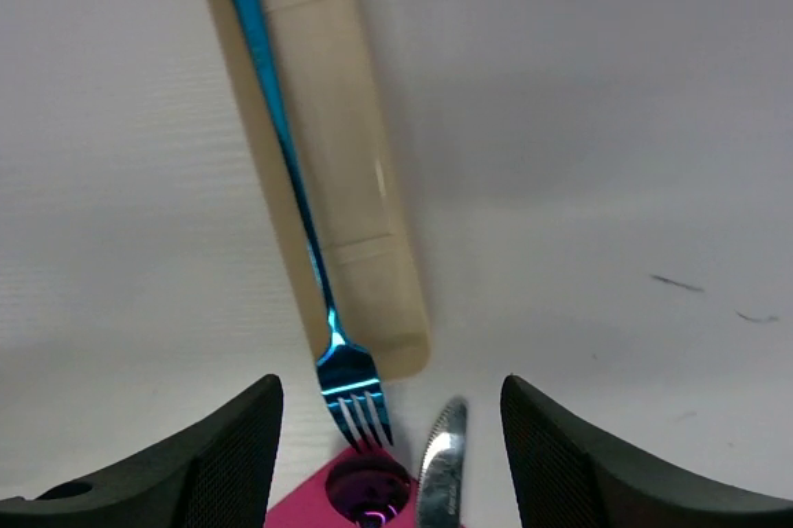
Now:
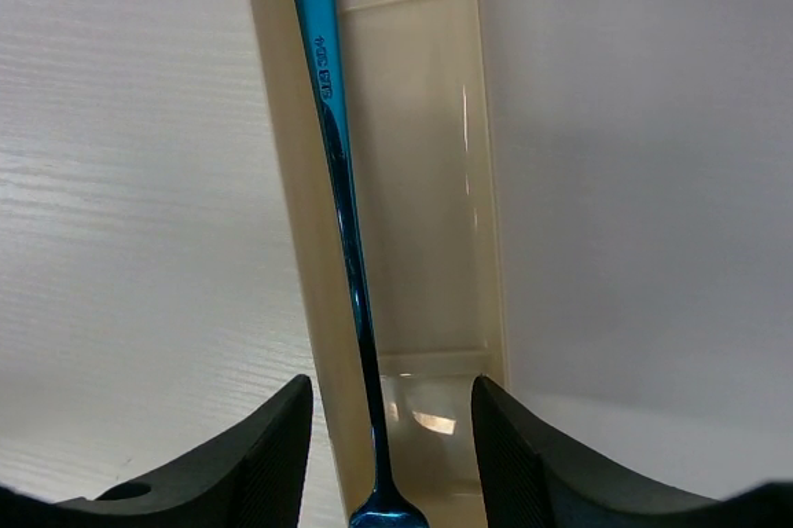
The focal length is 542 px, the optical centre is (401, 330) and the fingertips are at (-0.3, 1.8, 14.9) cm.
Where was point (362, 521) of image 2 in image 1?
[325, 366]
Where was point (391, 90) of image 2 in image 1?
[305, 68]
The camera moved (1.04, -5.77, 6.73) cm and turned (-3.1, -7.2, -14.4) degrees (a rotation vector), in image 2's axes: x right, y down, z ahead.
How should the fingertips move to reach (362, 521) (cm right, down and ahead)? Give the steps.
In image 1: (325, 366)
Lens distortion: small
Corrected for the turn = (325, 366) rotated by (3.1, 7.2, 14.4) degrees = (390, 325)
Disparity in y = 325 - 521 = -196 px
Pixels from centre = 325 - 330 = -5 px
Depth = (focal length × move down - pixels from centre × move ahead) / disparity = (542 × (-5.77) - (-5) × 6.73) / (-196) = (-3127.34 - (-33.65)) / (-196) = -3093.69 / (-196) = 15.8 cm
Right of the camera = (x - centre x) × depth / focal length = (362 - 401) × 15.8 / 542 = -1.1 cm
Down from the camera = (y - centre y) × depth / focal length = (521 - 330) × 15.8 / 542 = 5.6 cm
Offset = (right, down, depth) - fingertips = (-1.1, 5.6, 15.8) - (-0.3, 1.8, 14.9) = (-0.8, 3.8, 0.9) cm
Is that point where the fingertips would close? no
